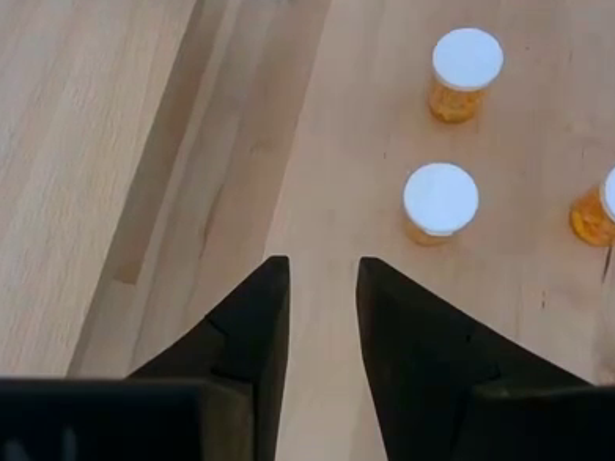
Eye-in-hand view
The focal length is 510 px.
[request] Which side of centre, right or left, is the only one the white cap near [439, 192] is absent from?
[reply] Left
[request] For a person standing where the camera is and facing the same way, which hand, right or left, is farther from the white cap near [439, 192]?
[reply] Left
